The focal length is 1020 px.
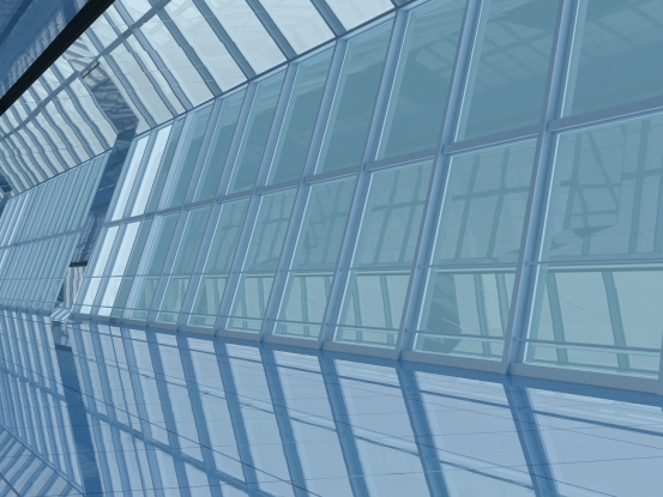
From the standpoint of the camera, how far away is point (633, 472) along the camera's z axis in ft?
15.8

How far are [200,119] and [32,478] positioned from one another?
37437 mm

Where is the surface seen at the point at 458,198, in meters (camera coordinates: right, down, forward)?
(4.79, -1.89, 40.17)

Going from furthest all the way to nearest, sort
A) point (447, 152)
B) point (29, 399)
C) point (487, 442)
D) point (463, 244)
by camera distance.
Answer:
1. point (463, 244)
2. point (447, 152)
3. point (29, 399)
4. point (487, 442)

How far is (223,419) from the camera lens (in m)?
6.40

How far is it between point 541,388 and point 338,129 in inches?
1180

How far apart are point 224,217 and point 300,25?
22.6 metres

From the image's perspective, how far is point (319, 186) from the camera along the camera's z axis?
120ft

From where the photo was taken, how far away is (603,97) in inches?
1827

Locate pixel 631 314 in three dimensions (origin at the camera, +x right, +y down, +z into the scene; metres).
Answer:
(12.16, 2.36, 45.43)

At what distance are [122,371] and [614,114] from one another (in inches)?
195

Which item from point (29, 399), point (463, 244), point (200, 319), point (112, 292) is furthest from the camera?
point (463, 244)

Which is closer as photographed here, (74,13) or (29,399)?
(29,399)

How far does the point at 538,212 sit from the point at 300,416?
4451 mm

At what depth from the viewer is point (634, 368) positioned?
45374 mm

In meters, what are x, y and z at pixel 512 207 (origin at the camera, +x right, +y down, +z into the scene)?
(7.08, -1.63, 42.00)

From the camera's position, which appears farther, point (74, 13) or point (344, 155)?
point (344, 155)

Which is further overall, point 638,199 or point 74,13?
point 638,199

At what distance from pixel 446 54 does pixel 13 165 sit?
19.4 m

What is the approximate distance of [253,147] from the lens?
3774 centimetres

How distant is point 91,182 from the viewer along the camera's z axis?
50.8 meters

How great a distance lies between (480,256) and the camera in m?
40.4

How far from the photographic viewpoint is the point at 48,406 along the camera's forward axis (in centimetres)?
694
